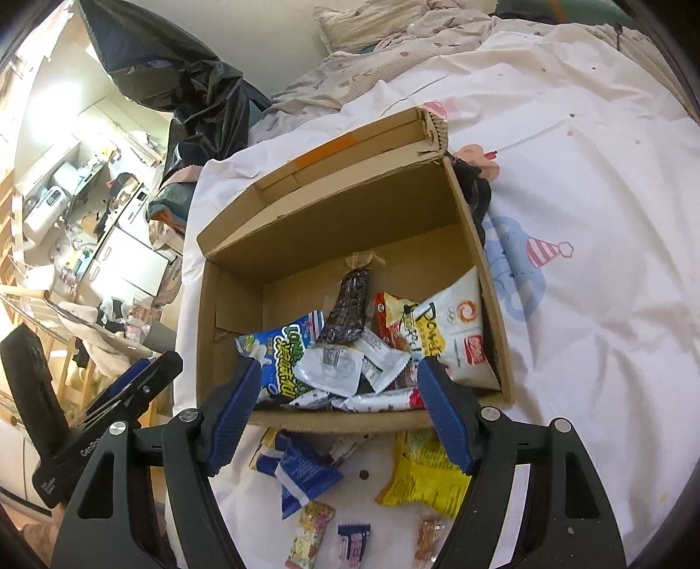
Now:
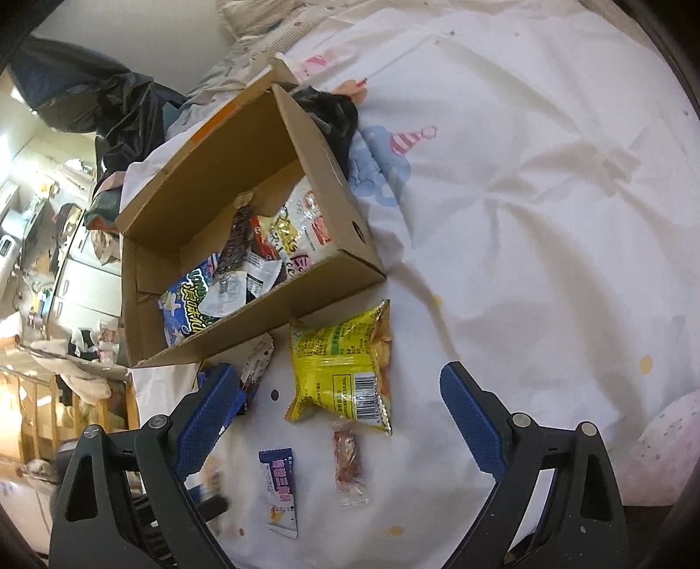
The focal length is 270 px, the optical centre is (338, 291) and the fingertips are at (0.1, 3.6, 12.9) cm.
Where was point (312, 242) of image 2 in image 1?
[460, 358]
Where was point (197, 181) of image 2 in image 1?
[317, 229]
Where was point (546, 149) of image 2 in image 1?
[656, 302]
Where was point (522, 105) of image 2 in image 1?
[643, 243]
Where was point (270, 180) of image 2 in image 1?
[394, 246]
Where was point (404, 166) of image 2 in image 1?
[539, 283]
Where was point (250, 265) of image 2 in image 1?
[368, 346]
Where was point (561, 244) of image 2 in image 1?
[641, 394]
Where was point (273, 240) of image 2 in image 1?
[408, 335]
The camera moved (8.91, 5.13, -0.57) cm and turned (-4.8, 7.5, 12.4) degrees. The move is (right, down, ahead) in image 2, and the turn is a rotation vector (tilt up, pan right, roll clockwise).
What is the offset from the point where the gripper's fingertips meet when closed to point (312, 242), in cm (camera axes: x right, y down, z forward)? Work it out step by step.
In image 1: (460, 358)
Lens distortion: too large to triangulate
Depth by eye ~ 19.5 cm
Right of the camera = (x - centre x) * depth / focal length = (312 - 338) * 19.5 / 270 = -1.9 cm
Down from the camera = (y - centre y) * depth / focal length = (242 - 291) * 19.5 / 270 = -3.5 cm
From the fingertips = (right, down, depth) - fingertips = (-1.9, -3.5, 19.5) - (0.1, 3.6, 12.9) = (-2.0, -7.1, 6.6) cm
Between the fingers? no
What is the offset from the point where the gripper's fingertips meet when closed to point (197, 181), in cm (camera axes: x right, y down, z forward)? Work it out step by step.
In image 1: (317, 229)
Lens distortion: too large to triangulate
Depth by eye ~ 25.7 cm
Right of the camera ~ -16.0 cm
Down from the camera ~ -12.4 cm
From the fingertips = (right, down, depth) - fingertips = (-16.0, -12.4, 25.7) - (0.1, 3.6, 12.9) = (-16.1, -16.0, 12.8) cm
Between the fingers? no
